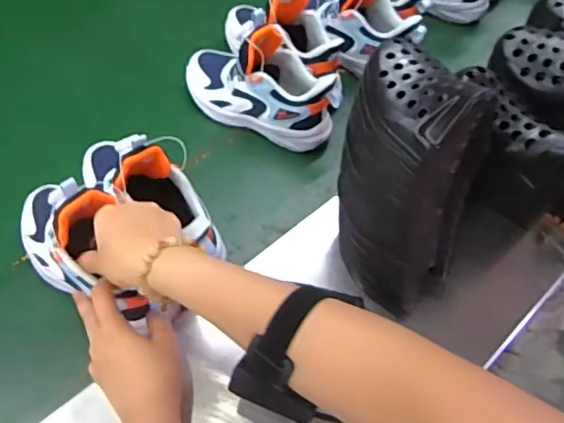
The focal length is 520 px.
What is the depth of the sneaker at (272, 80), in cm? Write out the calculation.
Edge pixels: (185, 66), (332, 125)
Real span parallel to the image plane ≈ 19.8 cm
Apparent span = √((332 − 185)² + (125 − 66)²) = 158 px
Depth = focal length × real span / apparent span = 520 × 19.8 / 158 = 65.2 cm
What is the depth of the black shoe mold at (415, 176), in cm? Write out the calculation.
Edge pixels: (442, 64), (366, 294)
Real span parallel to the image plane ≈ 21.5 cm
Apparent span = √((442 − 366)² + (294 − 64)²) = 242 px
Depth = focal length × real span / apparent span = 520 × 21.5 / 242 = 46.2 cm
